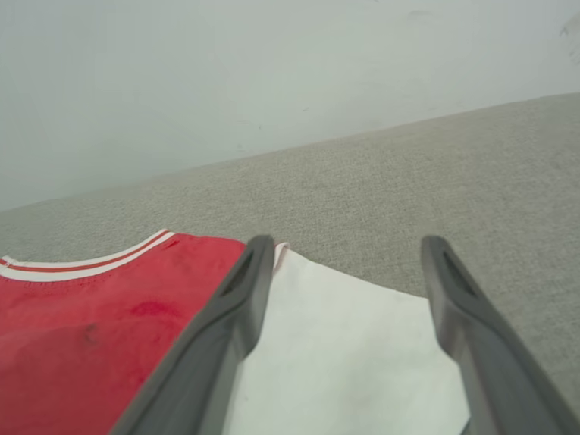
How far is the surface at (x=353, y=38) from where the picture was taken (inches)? Approx. 17.8 inches
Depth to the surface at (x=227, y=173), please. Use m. Approx. 0.360 meters
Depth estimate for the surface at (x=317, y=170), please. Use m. Approx. 0.315 meters
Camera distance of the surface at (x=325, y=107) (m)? Approx. 0.505 meters
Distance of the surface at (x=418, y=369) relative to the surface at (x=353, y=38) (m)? Approx. 0.418 meters
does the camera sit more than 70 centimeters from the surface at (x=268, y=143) No
